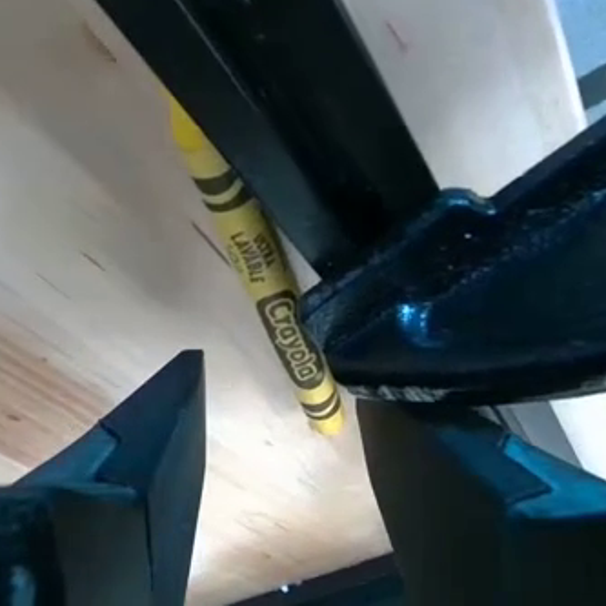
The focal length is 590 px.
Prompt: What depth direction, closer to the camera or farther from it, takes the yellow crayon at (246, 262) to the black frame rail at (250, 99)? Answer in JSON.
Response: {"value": "closer"}

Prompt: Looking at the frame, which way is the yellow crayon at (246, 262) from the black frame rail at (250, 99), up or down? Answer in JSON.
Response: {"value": "down"}

